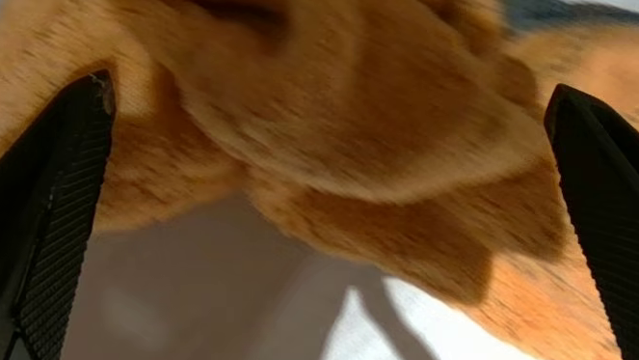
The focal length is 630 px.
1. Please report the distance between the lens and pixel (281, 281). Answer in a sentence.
Measured from the camera, pixel (281, 281) is 19.2 centimeters away.
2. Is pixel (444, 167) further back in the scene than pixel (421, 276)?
No
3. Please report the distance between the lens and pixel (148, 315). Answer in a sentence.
Along the camera's viewing axis, pixel (148, 315) is 19.8 centimeters out.
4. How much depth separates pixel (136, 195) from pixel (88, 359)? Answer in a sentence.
Relative to the camera, pixel (88, 359) is deeper than pixel (136, 195) by 6.9 centimeters.
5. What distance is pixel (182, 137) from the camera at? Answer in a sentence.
The depth at pixel (182, 137) is 12.8 centimeters.
